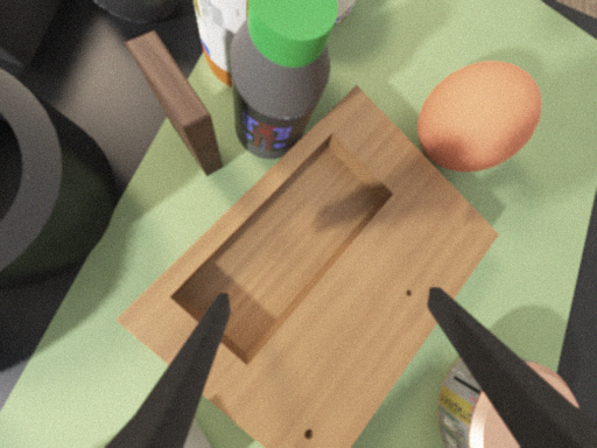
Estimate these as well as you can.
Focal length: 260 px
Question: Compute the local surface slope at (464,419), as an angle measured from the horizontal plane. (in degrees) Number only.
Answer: 90

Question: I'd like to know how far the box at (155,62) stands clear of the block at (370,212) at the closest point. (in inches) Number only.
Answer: 1.0

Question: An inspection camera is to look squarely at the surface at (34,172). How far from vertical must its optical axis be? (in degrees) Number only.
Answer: 0

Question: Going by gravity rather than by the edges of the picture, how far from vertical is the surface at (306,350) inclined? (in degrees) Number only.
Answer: 90

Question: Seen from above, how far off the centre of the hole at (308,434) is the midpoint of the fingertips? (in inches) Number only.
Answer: 3.0

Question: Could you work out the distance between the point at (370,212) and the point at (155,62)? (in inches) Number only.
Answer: 5.5

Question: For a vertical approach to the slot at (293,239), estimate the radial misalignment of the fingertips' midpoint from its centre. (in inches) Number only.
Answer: 1.1

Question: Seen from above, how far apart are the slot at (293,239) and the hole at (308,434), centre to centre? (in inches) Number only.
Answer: 4.1

